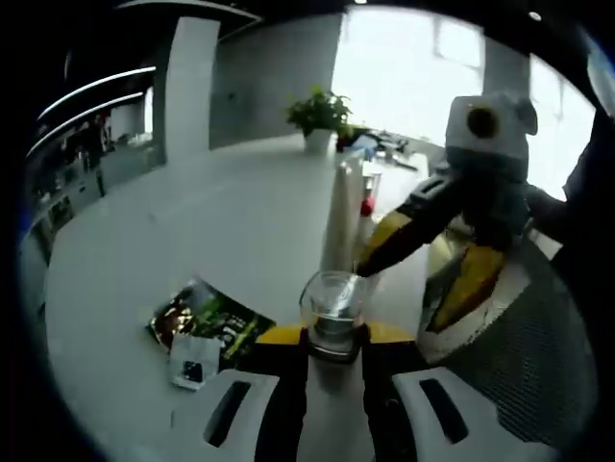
What's the z-distance of the white table at pixel (221, 221) from the camera in cm? Answer in JSON.
=> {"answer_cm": 38.0}
What is the depth value of the surface at (191, 130) in cm? Answer in JSON.
=> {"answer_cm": 193.0}
What distance separates the potted plant at pixel (323, 110) from the camera in cm? Answer in JSON.
=> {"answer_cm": 87.3}
Could you estimate how far the surface at (354, 200) is from the camera in cm? Answer in JSON.
=> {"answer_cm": 16.0}
Please report the distance between the lens and the surface at (316, 241). (Unit: cm) Answer in JSON.
=> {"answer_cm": 36.1}
Note to self: check how much farther the surface at (190, 189) is from the camera than the surface at (411, 293). (Unit: cm) Answer in JSON.
=> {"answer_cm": 23.0}
What's the depth of the surface at (329, 149) in this frame in cm? Answer in JSON.
=> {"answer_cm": 107.7}
